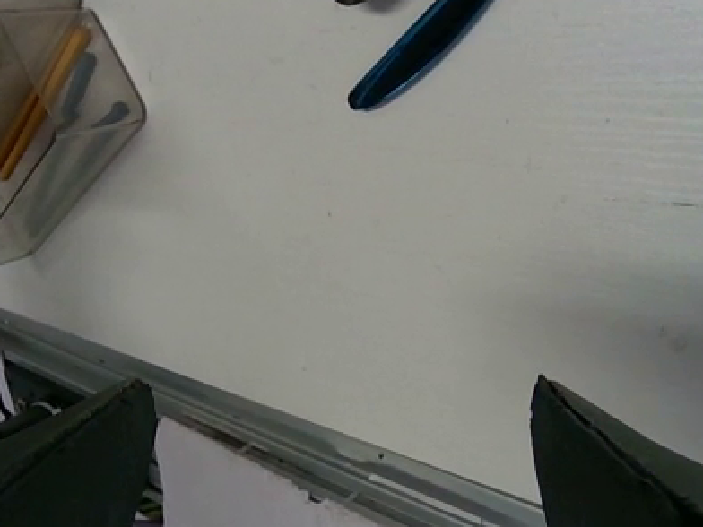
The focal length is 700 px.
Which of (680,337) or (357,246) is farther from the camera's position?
(357,246)

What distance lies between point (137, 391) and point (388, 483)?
295 mm

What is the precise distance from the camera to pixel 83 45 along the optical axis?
42.5cm

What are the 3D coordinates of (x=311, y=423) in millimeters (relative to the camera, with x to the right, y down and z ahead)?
(-25, 100, 431)

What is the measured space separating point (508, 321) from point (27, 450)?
9.66 inches

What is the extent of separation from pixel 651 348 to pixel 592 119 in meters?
0.094

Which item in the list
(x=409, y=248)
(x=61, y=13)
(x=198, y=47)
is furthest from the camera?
(x=61, y=13)

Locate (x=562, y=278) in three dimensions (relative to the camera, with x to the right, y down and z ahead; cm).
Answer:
(8.8, 0.7, 29.2)

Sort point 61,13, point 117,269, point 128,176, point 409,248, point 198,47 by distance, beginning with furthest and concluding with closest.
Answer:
1. point 117,269
2. point 128,176
3. point 61,13
4. point 198,47
5. point 409,248

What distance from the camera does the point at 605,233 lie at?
0.901 feet

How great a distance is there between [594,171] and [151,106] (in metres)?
0.270

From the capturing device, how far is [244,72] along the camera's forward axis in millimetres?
370

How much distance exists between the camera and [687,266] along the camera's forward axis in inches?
10.14

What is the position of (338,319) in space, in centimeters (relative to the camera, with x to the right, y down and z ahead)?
(-0.7, 3.1, 38.4)

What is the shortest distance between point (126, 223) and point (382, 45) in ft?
0.810

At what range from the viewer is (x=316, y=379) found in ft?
1.344

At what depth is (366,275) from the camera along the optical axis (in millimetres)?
360

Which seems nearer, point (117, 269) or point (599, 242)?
point (599, 242)

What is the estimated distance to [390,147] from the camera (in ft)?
1.074

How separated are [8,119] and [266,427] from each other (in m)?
0.293

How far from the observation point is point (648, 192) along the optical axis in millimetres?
260

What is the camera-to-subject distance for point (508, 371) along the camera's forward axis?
0.323 metres

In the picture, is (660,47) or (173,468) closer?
(660,47)
